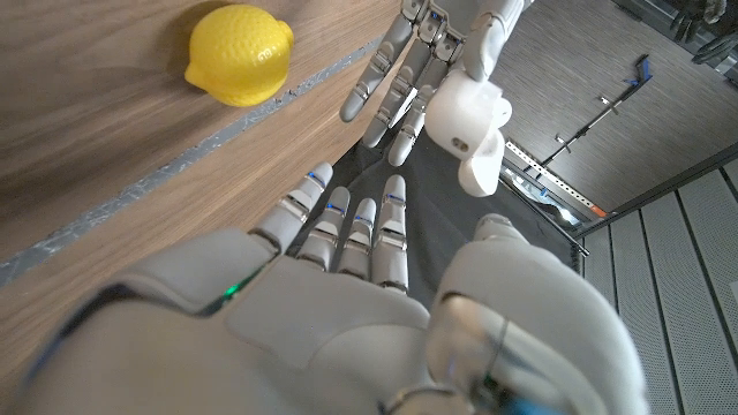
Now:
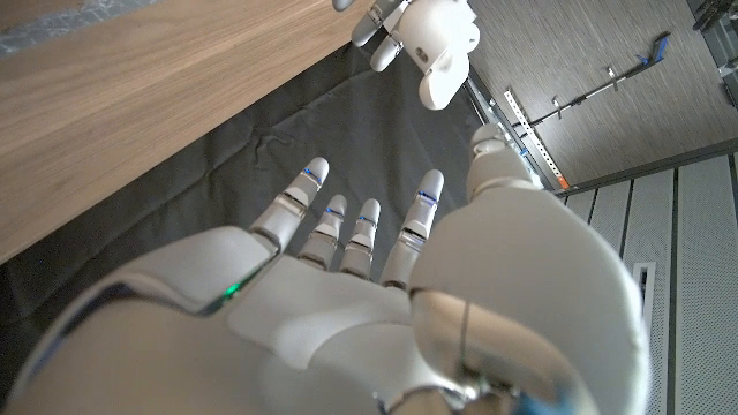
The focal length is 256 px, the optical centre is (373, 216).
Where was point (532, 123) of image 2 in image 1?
[543, 164]
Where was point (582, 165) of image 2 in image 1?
[612, 189]
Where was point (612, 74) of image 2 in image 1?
[607, 101]
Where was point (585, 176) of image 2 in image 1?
[620, 200]
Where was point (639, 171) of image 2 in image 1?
[680, 179]
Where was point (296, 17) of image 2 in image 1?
[308, 139]
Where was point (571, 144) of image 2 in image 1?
[591, 172]
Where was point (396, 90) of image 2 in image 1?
[408, 173]
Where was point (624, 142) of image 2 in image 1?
[648, 157]
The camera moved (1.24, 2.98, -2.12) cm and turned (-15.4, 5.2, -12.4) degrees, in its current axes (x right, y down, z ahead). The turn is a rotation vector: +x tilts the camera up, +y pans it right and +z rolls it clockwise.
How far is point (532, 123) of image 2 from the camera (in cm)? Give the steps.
Same point in image 1: (543, 164)
Lens distortion: small, but non-square pixels can throw off triangulation
Estimated depth ≈ 185.0 cm
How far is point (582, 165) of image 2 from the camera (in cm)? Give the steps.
Same point in image 1: (612, 189)
Lens distortion: small
With the camera's turn undone = (612, 189) rotated by (15.4, -5.2, 12.4) degrees = (587, 170)
Shift in x = 587 - 582 = 5 px, too small to triangulate
Estimated depth ≈ 185.7 cm
